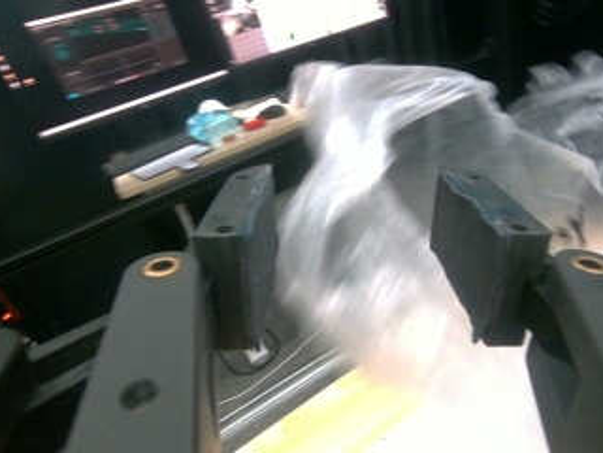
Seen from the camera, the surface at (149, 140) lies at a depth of 1.4 metres.
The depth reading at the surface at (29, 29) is 1.2 metres.
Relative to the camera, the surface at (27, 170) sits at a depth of 1.4 metres.
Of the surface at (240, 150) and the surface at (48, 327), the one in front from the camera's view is the surface at (240, 150).
